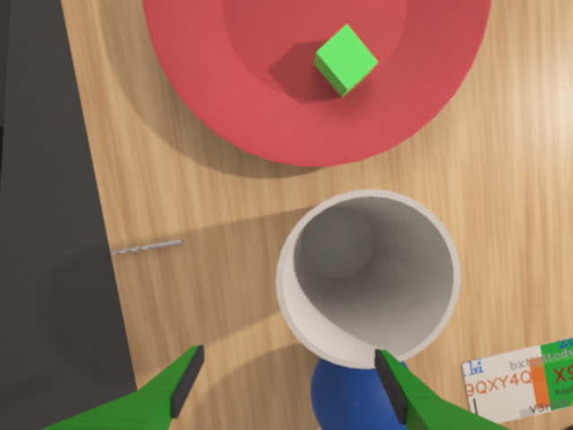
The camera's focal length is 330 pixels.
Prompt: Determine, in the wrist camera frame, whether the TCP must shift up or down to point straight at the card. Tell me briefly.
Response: Head down to aim at the card.

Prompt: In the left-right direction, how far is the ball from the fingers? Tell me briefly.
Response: I'd say 33 mm right.

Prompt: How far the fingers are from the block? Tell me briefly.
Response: The gap is 165 mm.

